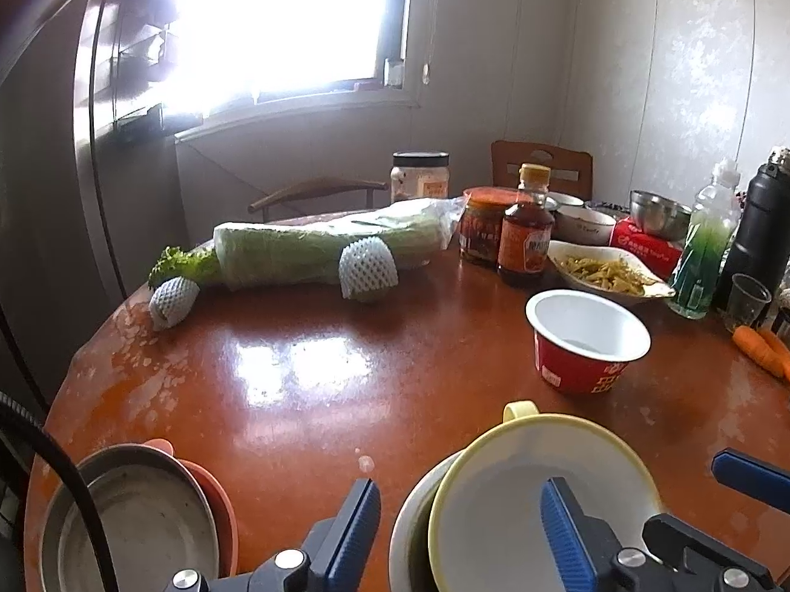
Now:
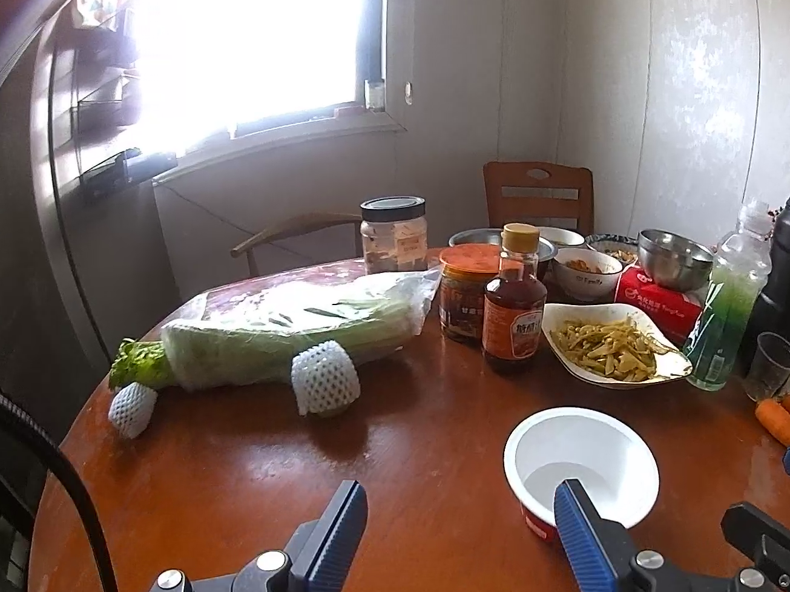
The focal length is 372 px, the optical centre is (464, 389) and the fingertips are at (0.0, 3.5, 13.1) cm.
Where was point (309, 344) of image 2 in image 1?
[357, 239]
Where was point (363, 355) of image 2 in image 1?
[398, 259]
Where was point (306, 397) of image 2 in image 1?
[353, 279]
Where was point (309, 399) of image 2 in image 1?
[355, 280]
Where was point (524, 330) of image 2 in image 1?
[535, 247]
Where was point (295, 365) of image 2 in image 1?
[344, 254]
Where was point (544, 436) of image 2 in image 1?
[556, 308]
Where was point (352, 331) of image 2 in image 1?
[392, 236]
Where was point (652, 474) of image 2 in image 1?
[645, 340]
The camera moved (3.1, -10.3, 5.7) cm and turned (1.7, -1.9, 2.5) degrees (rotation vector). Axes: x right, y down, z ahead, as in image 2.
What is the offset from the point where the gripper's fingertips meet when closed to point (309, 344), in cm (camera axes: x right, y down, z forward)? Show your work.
Same point in image 1: (357, 239)
Lens distortion: too large to triangulate
Depth ≈ 32.9 cm
Right of the camera ≈ -14.6 cm
Down from the camera ≈ -4.3 cm
Offset = (right, down, depth) − fingertips = (-14.6, -4.3, 32.9) − (0.0, 3.5, 13.1) = (-14.6, -7.8, 19.8) cm
Is that point where the fingertips would close? no
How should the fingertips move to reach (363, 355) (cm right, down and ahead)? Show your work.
Same point in image 1: (398, 259)
Lens distortion: too large to triangulate
Depth ≈ 36.7 cm
Right of the camera ≈ -10.2 cm
Down from the camera ≈ -3.4 cm
Offset = (right, down, depth) − fingertips = (-10.2, -3.4, 36.7) − (0.0, 3.5, 13.1) = (-10.2, -6.9, 23.6) cm
Is that point where the fingertips would close? no
